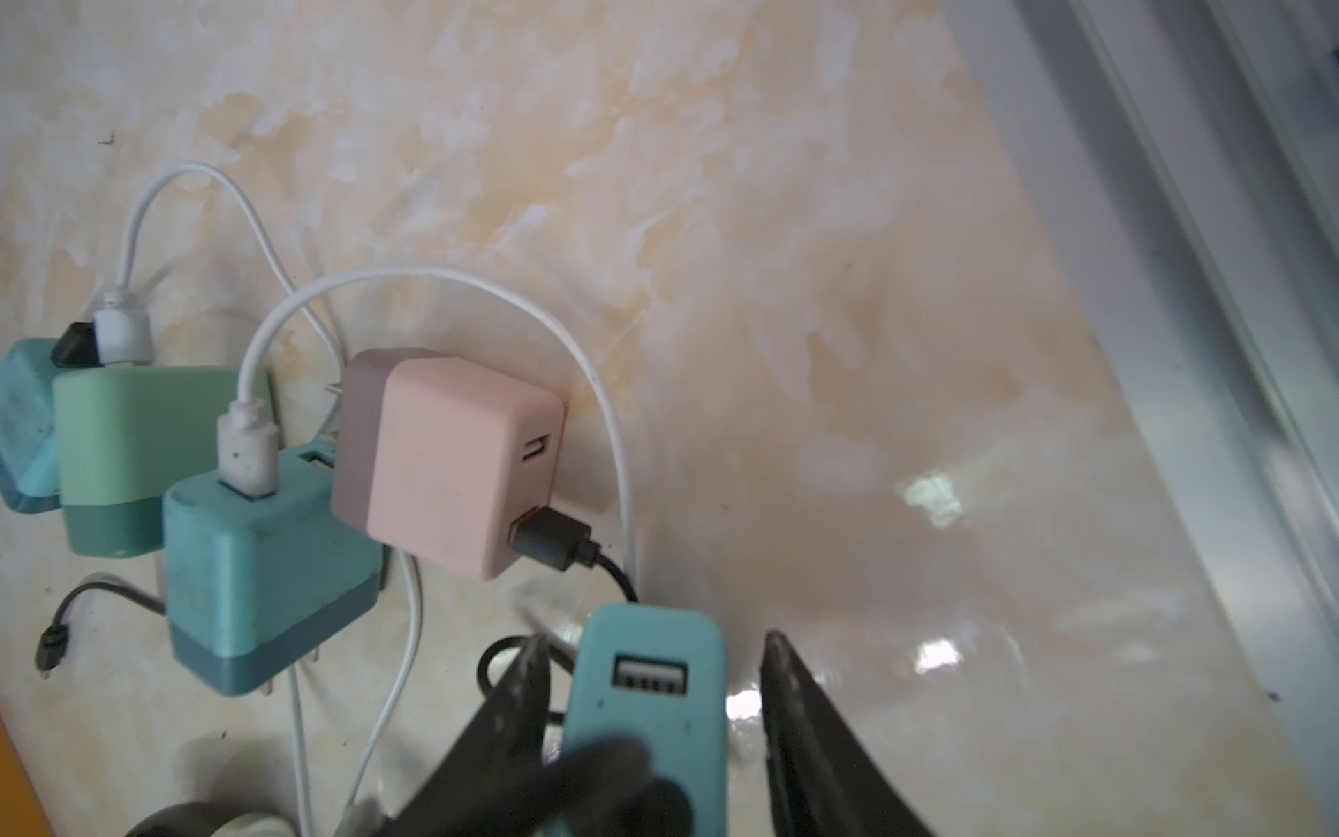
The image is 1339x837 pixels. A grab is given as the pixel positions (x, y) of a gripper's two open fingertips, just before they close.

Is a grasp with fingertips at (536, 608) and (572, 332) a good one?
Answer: Yes

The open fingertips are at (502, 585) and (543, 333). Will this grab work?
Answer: Yes

